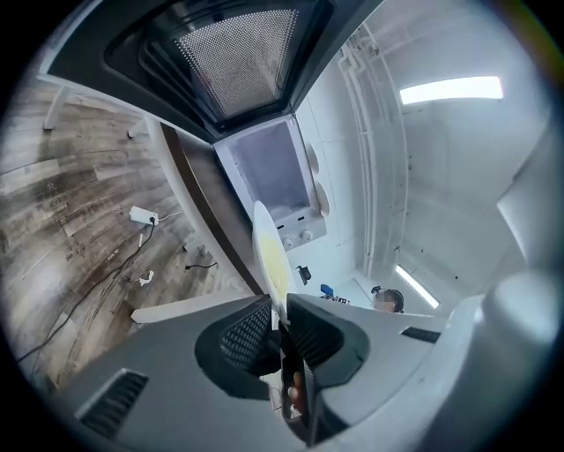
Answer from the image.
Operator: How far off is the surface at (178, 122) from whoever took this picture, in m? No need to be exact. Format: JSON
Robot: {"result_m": 0.13}
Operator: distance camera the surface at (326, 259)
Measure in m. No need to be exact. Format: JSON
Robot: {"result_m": 3.40}
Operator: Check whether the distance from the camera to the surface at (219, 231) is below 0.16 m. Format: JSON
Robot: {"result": false}
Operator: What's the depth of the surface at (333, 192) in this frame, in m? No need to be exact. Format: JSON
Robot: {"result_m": 2.63}
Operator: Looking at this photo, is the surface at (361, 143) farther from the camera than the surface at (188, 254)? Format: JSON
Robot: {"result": true}
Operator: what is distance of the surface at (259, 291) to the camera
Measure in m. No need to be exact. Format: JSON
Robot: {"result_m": 0.31}
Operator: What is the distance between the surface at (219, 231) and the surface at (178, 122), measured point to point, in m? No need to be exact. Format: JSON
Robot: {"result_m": 0.19}
